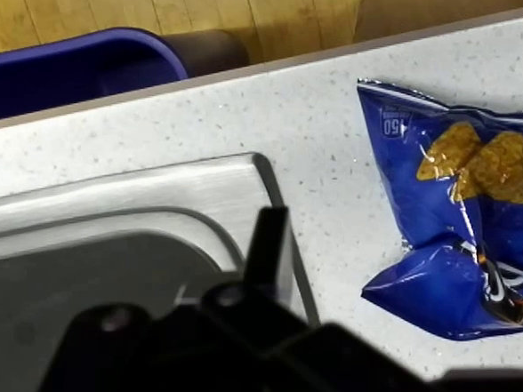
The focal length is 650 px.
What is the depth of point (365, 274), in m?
0.392
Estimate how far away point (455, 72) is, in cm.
35.1
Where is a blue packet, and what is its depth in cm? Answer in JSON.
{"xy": [485, 172], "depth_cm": 30.4}
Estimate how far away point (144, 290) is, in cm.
41.9
